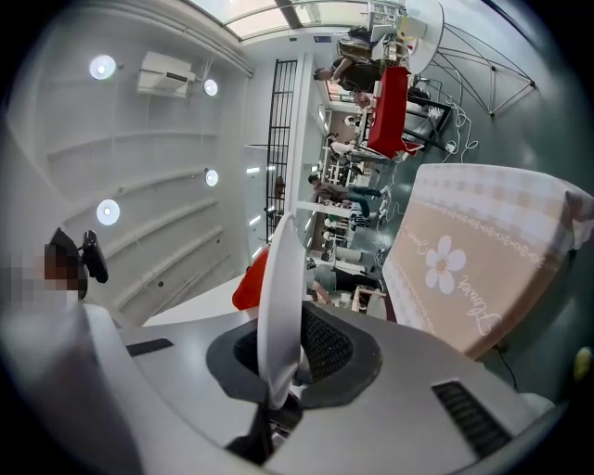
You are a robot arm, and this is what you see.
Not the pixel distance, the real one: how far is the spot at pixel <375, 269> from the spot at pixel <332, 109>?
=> Estimated: 312 inches.
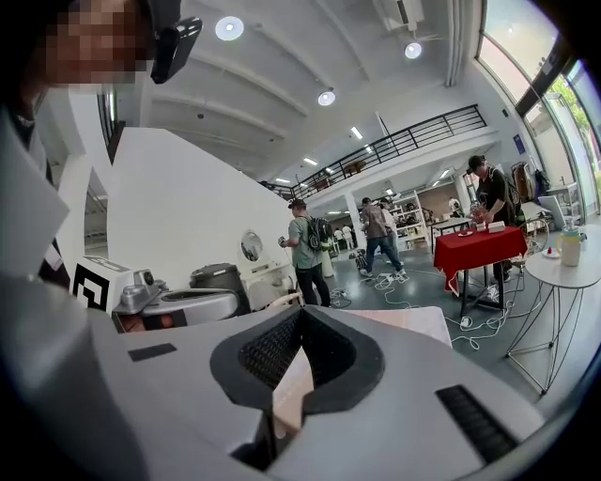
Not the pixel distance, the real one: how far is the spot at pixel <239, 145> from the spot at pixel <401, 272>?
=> Estimated: 292 inches.
